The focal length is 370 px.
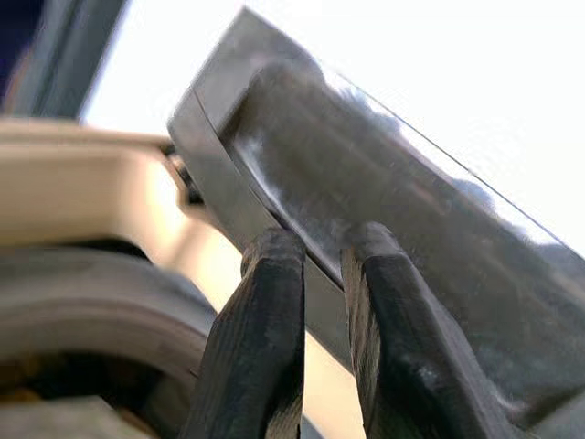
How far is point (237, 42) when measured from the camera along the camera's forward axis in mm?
313

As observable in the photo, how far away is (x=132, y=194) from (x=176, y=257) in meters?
0.07

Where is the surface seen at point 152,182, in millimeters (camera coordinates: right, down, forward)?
(-121, -28, 318)

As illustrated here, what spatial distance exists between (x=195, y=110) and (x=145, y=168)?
65 mm

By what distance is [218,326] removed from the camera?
0.06m

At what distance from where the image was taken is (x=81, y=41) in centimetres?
61.3

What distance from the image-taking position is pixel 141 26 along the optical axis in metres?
0.58

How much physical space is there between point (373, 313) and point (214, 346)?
27 mm

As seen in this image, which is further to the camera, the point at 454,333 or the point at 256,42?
the point at 256,42

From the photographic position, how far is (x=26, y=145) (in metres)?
0.24

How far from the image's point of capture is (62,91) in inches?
25.26

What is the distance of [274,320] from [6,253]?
29.1 cm

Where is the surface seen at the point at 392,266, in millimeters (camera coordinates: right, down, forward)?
(20, 10, 73)

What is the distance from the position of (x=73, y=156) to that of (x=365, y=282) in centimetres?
27.0

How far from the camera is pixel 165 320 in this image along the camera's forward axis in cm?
31.4

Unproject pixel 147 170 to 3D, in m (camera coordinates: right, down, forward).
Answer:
(-0.123, -0.037, 0.313)

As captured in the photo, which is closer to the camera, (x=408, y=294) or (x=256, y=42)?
(x=408, y=294)

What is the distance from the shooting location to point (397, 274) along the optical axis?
7.0 centimetres

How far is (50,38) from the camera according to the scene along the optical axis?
0.61 meters
